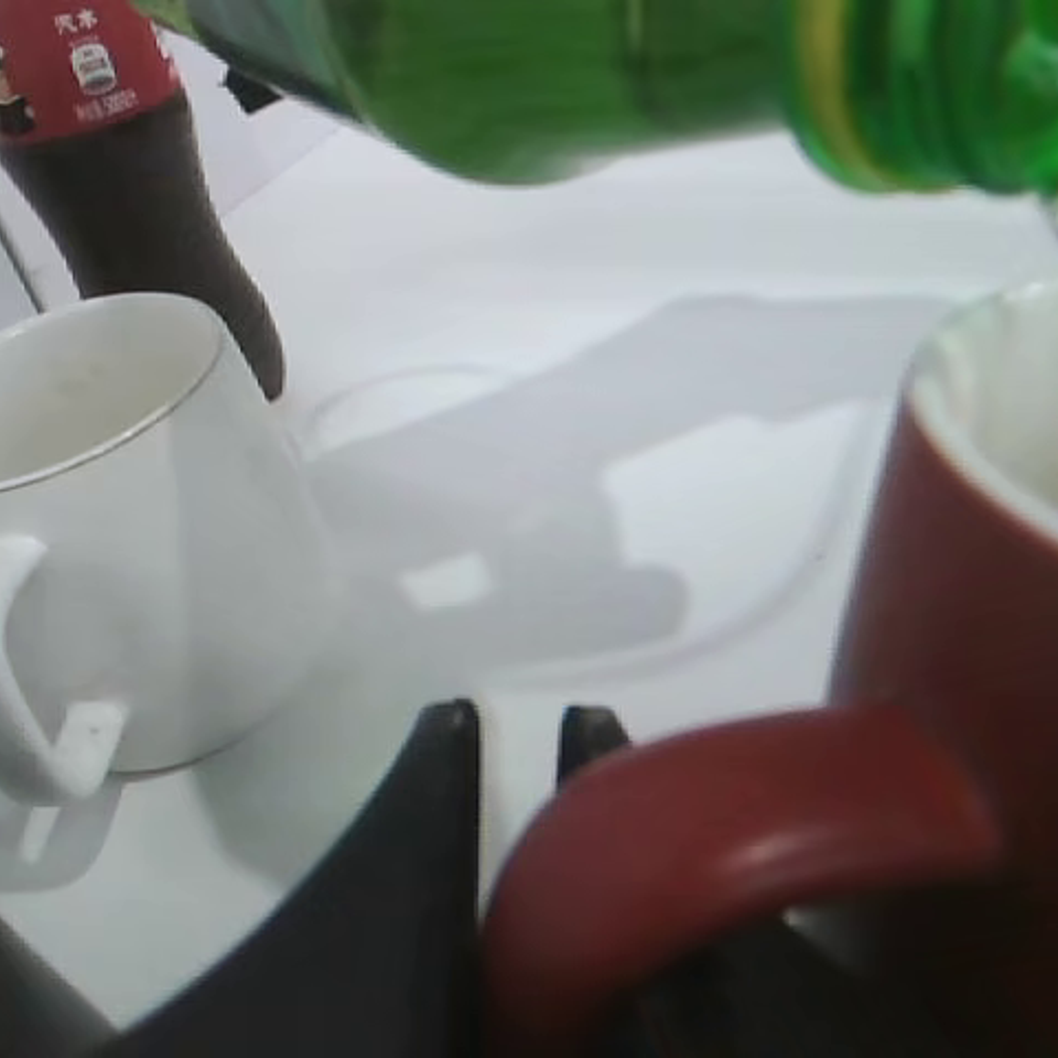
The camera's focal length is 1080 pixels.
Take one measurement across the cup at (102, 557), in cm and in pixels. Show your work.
Real span ≈ 12.0 cm
Edges: (22, 322), (173, 764)
Span in pixels = √((173 − 22)² + (764 − 322)²) = 467 px
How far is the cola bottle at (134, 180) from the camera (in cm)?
34.3
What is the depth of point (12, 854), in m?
0.255
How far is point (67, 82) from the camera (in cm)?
31.6
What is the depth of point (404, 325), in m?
0.431
